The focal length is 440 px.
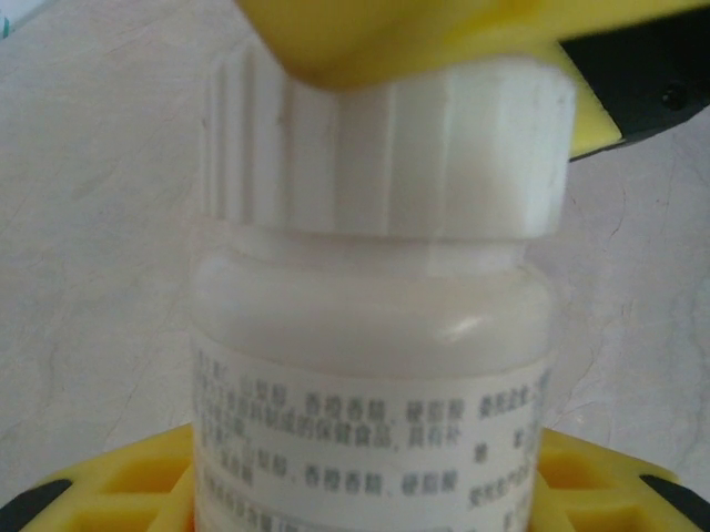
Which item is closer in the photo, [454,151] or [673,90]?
[454,151]

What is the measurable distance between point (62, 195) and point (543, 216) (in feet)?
1.258

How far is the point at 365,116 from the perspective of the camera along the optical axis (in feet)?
0.152

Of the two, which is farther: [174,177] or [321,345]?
[174,177]

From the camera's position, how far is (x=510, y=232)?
0.051 m

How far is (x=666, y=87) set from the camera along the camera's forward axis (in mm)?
90

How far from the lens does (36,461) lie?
0.255 meters

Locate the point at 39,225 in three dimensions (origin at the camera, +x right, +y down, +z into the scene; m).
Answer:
(-0.234, -0.032, 0.326)

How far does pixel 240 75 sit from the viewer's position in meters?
0.049

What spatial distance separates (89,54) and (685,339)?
574 mm

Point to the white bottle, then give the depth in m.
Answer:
(372, 432), 0.048 m

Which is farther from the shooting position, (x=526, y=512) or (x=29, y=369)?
(x=29, y=369)

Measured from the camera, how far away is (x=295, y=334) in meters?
0.048

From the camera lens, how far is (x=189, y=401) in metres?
0.279

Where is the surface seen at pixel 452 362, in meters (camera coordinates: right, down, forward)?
(0.011, 0.010, 0.048)

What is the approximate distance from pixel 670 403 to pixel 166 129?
449 mm

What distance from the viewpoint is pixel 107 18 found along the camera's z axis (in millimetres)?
441

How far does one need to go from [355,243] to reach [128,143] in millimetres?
385
